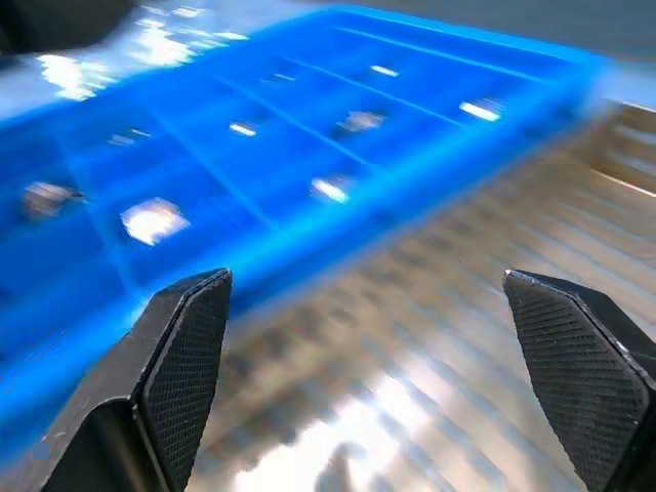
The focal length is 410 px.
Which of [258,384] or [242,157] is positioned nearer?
[258,384]

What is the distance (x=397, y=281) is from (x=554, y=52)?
15.0 centimetres

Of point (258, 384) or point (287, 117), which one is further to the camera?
point (287, 117)

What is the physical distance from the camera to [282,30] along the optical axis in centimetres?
30.8

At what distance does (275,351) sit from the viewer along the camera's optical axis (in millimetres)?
161

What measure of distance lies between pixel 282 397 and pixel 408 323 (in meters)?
0.058

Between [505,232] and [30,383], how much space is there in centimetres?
19.2

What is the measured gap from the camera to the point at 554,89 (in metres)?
0.177

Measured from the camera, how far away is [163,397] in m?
0.063

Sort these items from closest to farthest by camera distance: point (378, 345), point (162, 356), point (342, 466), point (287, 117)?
point (162, 356) → point (342, 466) → point (378, 345) → point (287, 117)

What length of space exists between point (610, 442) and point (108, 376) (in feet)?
0.261

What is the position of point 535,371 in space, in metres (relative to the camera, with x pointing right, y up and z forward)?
(0.046, -0.027, 0.086)

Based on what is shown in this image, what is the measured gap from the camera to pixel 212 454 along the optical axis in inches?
5.38

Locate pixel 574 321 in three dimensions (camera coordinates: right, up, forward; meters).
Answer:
(0.047, -0.014, 0.074)

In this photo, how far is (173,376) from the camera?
0.220ft

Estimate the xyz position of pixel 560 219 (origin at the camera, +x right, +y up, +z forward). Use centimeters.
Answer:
(11.7, 1.3, 19.6)

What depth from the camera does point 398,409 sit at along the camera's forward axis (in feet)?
0.468

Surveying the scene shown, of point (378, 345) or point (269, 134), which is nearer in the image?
point (378, 345)

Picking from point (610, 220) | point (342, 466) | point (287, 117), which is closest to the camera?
point (342, 466)

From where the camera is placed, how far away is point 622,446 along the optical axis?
0.061 meters

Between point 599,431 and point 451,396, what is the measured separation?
0.081 meters

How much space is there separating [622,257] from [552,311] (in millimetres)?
131

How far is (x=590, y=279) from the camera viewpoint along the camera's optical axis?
0.171 metres
